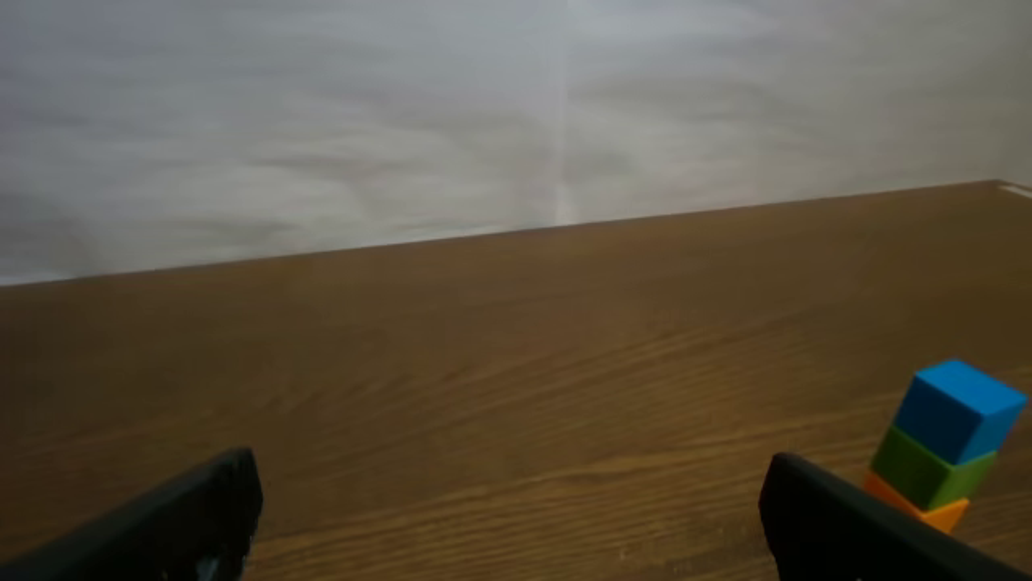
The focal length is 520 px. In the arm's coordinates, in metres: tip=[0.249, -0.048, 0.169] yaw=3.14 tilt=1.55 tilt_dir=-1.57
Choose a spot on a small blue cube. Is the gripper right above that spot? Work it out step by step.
Small blue cube: at (961, 409)
Spot straight below the gripper: below the picture
Gap right in the picture ≈ 0.195 m
Gap up in the picture ≈ 0.122 m
Picture right, in the arm's axes = (cos(yaw), sin(yaw)) = (cos(3.14), sin(3.14)) = (-1.000, 0.002)
Picture up, in the arm's axes = (-sin(yaw), cos(yaw)) = (-0.002, -1.000)
Move = gap right × picture right + gap up × picture up = 0.195 × (-1.000, 0.002) + 0.122 × (-0.002, -1.000) = (-0.195, -0.122) m
Target = tip + move = (0.249, -0.048) + (-0.195, -0.122) = (0.054, -0.170) m
Distance to move = √((-0.195)² + (-0.122)²) = 0.230 m
Lined up (within 0.02 m)? 0.230 ≥ 0.02, so no
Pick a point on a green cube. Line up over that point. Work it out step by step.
Green cube: at (926, 478)
Spot straight below the gripper: below the picture
Gap right in the picture ≈ 0.190 m
Gap up in the picture ≈ 0.117 m
Picture right, in the arm's axes = (cos(yaw), sin(yaw)) = (cos(3.14), sin(3.14)) = (-1.000, 0.002)
Picture up, in the arm's axes = (-sin(yaw), cos(yaw)) = (-0.002, -1.000)
Move = gap right × picture right + gap up × picture up = 0.190 × (-1.000, 0.002) + 0.117 × (-0.002, -1.000) = (-0.190, -0.117) m
Target = tip + move = (0.249, -0.048) + (-0.190, -0.117) = (0.059, -0.165) m
Distance to move = √((-0.190)² + (-0.117)²) = 0.223 m
Lined up before moving (within 0.02 m)? 0.223 ≥ 0.02, so no
